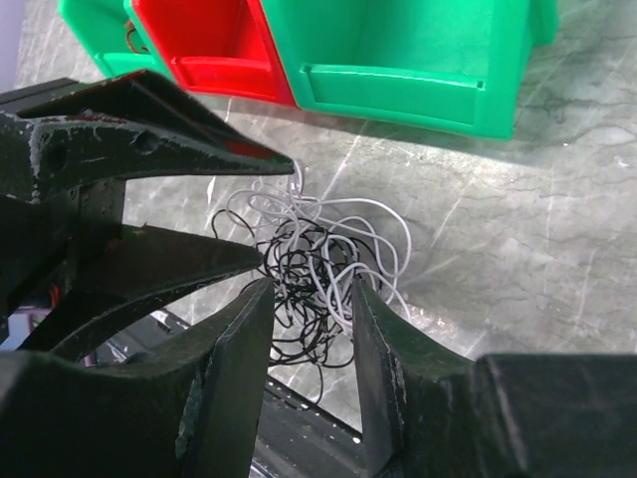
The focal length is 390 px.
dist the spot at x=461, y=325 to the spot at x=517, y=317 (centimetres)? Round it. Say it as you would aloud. three centimetres
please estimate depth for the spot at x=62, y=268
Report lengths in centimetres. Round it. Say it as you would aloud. seventeen centimetres
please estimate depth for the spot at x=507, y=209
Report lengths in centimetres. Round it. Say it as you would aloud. nineteen centimetres
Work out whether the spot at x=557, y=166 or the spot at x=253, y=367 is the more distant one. the spot at x=557, y=166
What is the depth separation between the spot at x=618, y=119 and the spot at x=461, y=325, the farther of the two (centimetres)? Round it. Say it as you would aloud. four centimetres
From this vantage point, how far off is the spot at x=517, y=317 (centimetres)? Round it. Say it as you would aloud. nineteen centimetres
